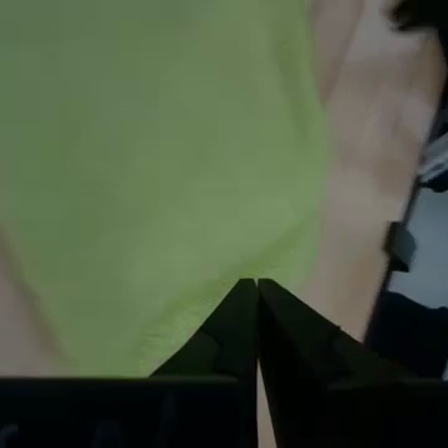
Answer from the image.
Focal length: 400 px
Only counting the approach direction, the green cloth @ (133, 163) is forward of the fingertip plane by 2.3 inches.
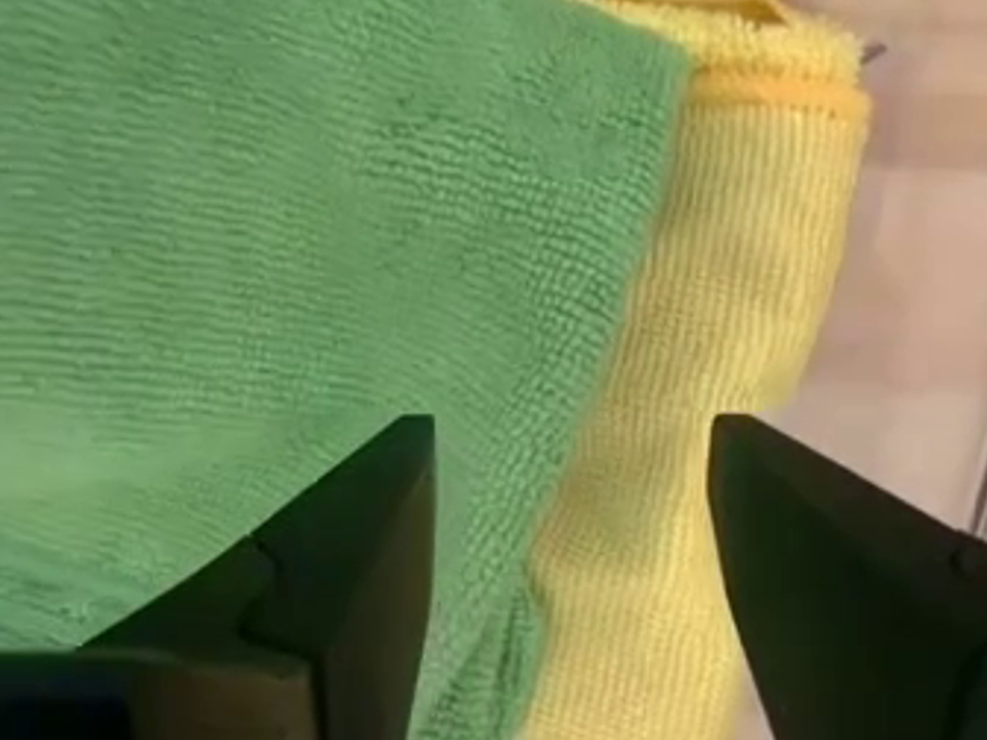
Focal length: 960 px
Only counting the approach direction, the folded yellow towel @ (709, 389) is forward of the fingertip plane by 2.5 inches.
